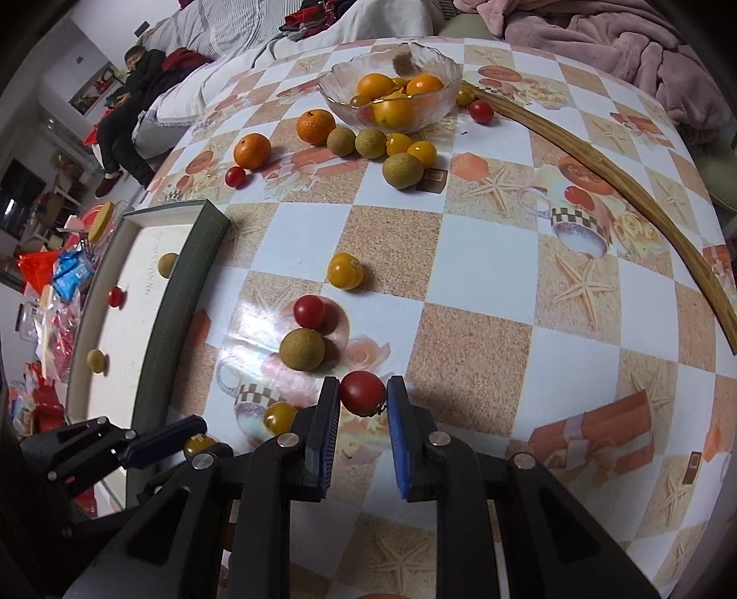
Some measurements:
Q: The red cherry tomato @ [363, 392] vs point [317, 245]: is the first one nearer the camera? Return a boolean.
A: true
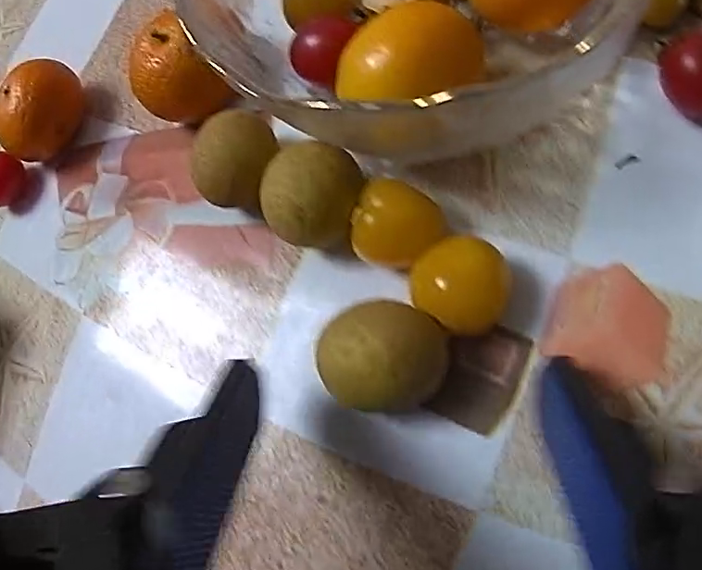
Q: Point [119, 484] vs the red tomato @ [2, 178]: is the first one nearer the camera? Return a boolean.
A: true
